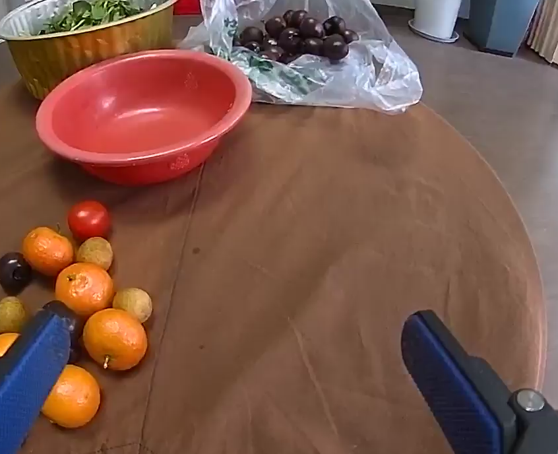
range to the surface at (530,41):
2.00 meters
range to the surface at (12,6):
1.73 meters
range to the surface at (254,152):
0.37 meters
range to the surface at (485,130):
1.33 meters
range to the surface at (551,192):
1.13 meters
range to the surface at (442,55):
1.76 meters
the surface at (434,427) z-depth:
0.21 meters
